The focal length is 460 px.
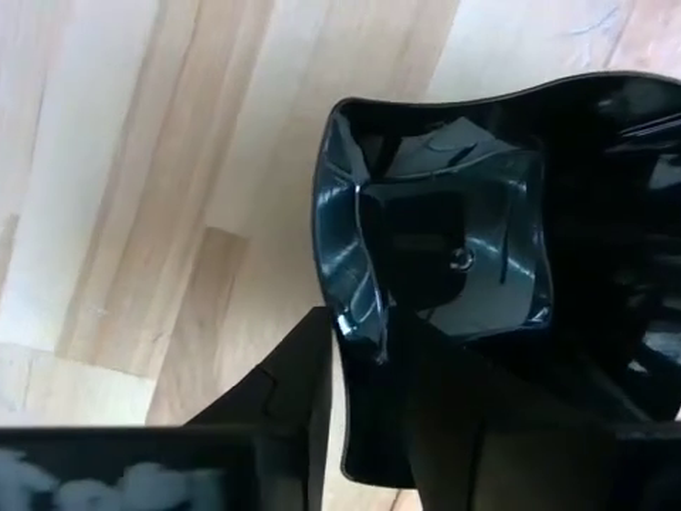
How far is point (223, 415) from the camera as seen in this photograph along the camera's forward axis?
0.06 metres

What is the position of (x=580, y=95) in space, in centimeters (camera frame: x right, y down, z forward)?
(5.1, -3.4, 10.0)

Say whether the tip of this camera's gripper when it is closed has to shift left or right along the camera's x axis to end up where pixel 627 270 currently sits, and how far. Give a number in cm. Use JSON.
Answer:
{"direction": "right", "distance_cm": 5.9}

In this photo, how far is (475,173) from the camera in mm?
112

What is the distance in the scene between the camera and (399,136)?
103 millimetres

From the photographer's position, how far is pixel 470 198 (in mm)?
113

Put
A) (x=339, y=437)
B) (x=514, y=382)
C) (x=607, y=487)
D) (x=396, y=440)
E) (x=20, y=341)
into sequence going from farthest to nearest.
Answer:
1. (x=339, y=437)
2. (x=20, y=341)
3. (x=396, y=440)
4. (x=514, y=382)
5. (x=607, y=487)

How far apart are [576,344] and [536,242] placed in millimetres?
27

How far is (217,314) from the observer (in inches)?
5.12

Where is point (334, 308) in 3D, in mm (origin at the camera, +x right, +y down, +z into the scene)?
(-1, 11, 96)

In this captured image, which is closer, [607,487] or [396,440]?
[607,487]

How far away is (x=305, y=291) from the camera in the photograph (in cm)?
13.3

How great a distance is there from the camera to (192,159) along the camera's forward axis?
120mm

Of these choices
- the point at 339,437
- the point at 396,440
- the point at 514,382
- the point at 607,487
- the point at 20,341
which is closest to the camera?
the point at 607,487

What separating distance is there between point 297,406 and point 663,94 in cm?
9.7

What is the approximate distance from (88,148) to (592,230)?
12.6 cm

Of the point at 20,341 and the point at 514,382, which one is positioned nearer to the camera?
the point at 514,382

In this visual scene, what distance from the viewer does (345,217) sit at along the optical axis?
0.339 feet

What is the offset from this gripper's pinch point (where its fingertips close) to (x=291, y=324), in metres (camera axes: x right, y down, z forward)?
(-0.021, 0.002, 0.025)

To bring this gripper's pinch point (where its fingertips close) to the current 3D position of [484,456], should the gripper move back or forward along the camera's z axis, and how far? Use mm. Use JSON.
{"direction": "back", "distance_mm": 49}

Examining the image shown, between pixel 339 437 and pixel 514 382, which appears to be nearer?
pixel 514 382

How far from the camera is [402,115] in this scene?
0.326 ft

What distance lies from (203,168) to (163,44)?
31mm

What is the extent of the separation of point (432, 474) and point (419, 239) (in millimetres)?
54

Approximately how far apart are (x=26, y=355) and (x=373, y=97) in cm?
11.9

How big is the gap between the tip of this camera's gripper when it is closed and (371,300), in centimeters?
0.9

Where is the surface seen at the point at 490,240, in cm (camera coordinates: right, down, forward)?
(3.7, -0.4, 11.5)
